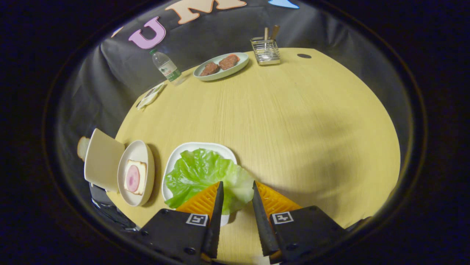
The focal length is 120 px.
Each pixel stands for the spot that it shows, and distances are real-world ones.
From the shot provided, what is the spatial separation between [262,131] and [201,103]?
19.4 cm

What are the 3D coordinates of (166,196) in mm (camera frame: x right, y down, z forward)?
(-135, 127, 171)

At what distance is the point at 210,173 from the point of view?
16.6 centimetres

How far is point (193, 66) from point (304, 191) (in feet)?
2.779

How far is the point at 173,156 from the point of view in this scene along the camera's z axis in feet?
0.712

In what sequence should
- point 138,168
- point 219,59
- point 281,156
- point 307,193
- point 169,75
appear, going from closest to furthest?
point 307,193
point 281,156
point 138,168
point 169,75
point 219,59

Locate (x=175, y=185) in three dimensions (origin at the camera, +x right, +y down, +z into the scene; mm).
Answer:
(-101, 88, 161)

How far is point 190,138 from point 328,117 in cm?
28.7

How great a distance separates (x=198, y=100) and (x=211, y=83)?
3.62 inches

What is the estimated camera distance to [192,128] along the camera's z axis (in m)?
0.261

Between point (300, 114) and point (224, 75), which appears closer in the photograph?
point (300, 114)

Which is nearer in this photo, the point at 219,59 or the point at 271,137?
the point at 271,137

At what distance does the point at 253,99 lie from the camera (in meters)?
0.252

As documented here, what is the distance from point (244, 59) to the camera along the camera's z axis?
0.357 m

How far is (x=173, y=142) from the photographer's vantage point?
0.838 feet

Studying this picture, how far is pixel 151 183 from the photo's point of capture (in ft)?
0.612

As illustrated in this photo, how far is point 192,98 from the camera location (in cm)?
33.3

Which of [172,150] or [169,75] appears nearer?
[172,150]

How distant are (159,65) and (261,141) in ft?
1.641

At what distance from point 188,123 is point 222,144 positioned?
0.123 metres

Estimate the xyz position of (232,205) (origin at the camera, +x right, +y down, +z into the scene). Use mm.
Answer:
(-8, 99, 130)

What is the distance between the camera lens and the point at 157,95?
44.8cm

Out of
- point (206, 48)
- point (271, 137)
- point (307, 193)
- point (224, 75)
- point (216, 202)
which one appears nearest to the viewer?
point (216, 202)
